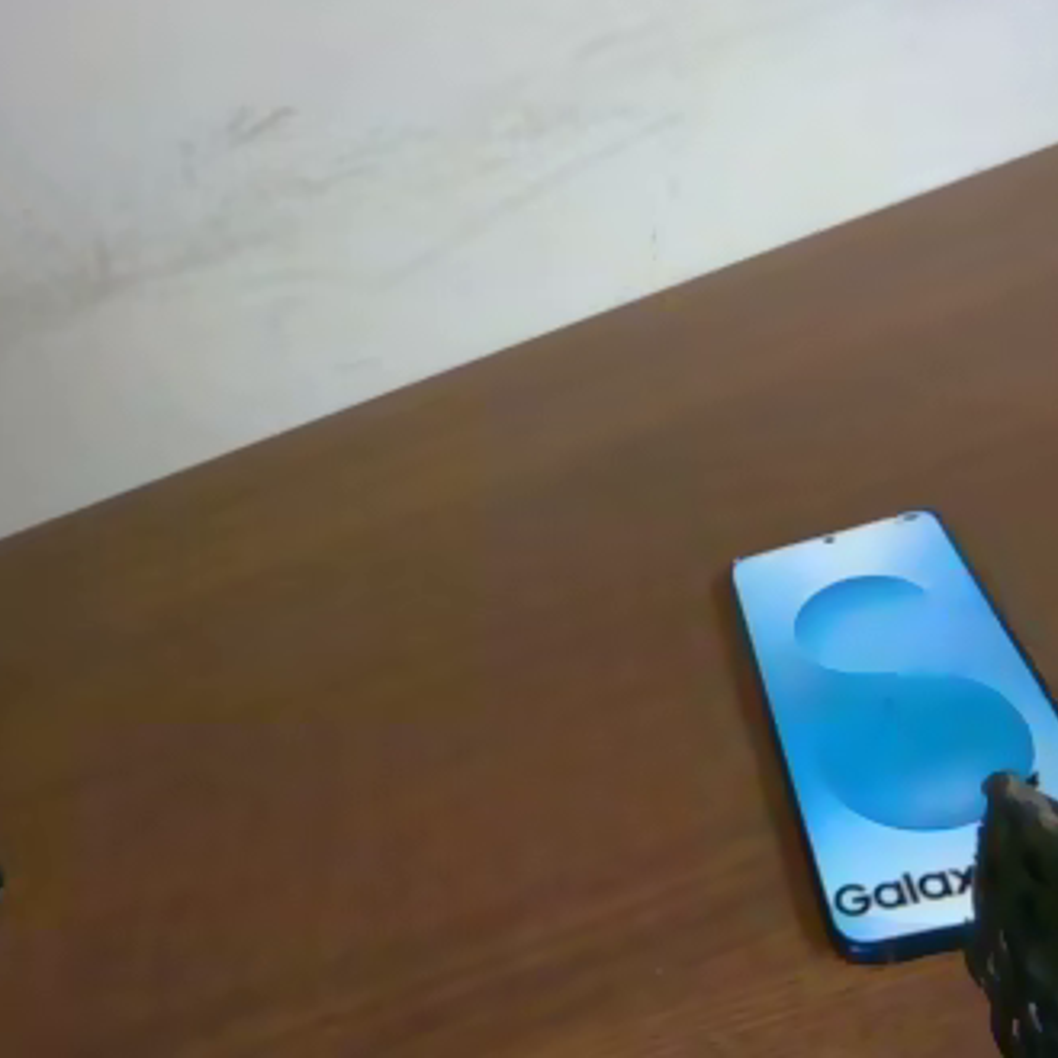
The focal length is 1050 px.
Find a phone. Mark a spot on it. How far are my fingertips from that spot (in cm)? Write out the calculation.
Where the fingertips would meet: pixel (476, 850), depth ≈ 9.5 cm
Phone: pixel (905, 686), depth ≈ 30.5 cm
Forward = object depth − fingertip depth = 30.5 − 9.5 = 21.0 cm
Right of the fingertips ≈ 12.3 cm
Down from the fingertips ≈ 2.6 cm
Straight-line distance = √(forward² + right² + down²) = √(21.0² + 12.3² + 2.6²) = 24.5 cm
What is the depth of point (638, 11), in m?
0.547
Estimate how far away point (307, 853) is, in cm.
33.6
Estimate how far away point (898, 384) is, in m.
0.450
